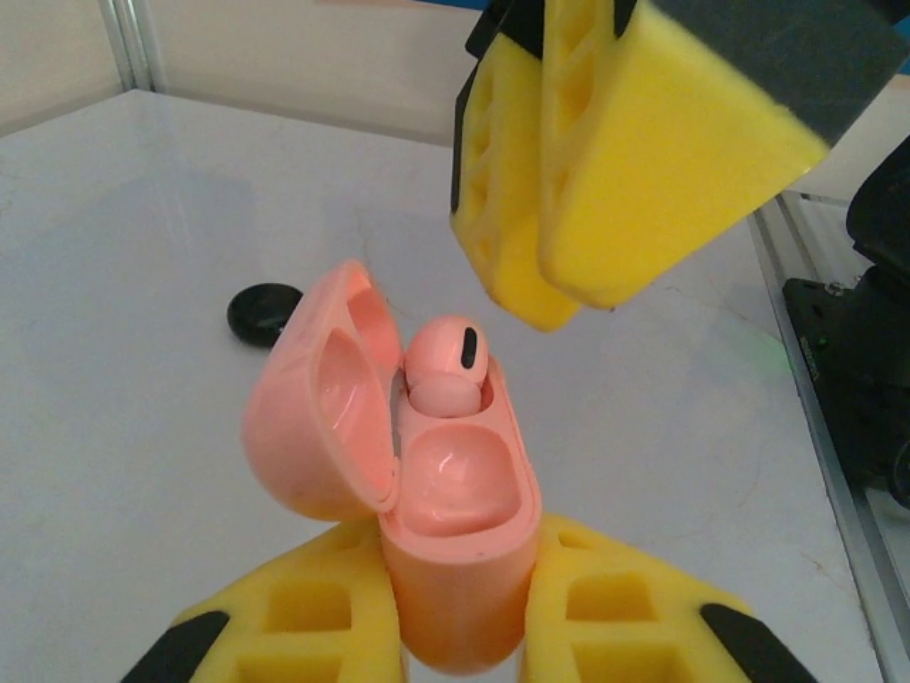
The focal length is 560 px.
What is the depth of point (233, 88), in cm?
68.4
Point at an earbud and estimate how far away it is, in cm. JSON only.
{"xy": [447, 356], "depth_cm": 9.6}
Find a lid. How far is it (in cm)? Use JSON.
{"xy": [317, 420], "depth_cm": 6.0}
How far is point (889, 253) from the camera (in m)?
0.296
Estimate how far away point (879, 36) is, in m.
0.085
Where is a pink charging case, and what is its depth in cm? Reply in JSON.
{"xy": [457, 498], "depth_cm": 7.8}
